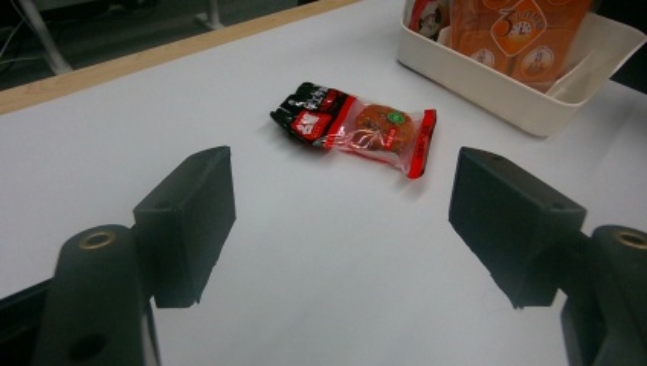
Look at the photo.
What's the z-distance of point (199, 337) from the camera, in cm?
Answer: ~20.0 cm
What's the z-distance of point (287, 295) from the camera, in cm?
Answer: ~22.4 cm
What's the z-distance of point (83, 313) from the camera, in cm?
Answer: ~5.3 cm
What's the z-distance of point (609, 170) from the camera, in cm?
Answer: ~34.6 cm
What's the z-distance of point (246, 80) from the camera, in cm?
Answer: ~38.7 cm
